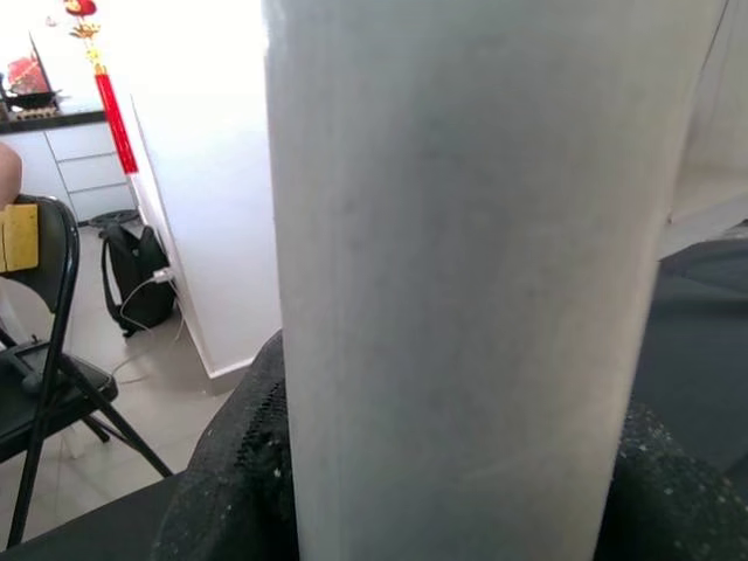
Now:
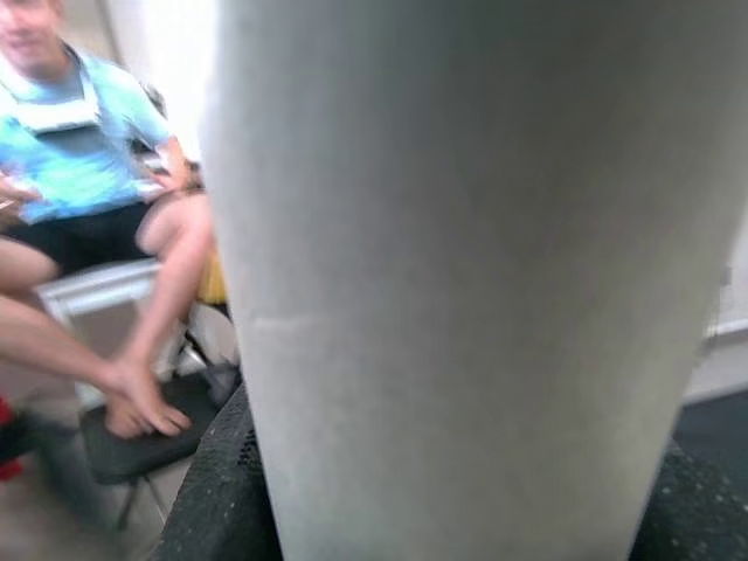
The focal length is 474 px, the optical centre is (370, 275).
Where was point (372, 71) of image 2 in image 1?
out of view
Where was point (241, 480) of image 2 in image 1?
on the gripper
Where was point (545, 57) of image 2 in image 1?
out of view
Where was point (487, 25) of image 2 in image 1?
out of view
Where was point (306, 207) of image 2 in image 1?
out of view
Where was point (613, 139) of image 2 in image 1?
out of view
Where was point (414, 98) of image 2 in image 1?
out of view
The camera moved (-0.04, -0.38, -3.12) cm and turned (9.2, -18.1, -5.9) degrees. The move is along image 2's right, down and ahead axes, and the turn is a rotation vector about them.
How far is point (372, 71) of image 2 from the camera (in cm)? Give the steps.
In image 1: out of view, so can't triangulate
Estimated depth: about 4.3 cm
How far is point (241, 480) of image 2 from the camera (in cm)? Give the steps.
In image 1: it moves with the camera, so can't triangulate
Estimated depth: about 6.3 cm
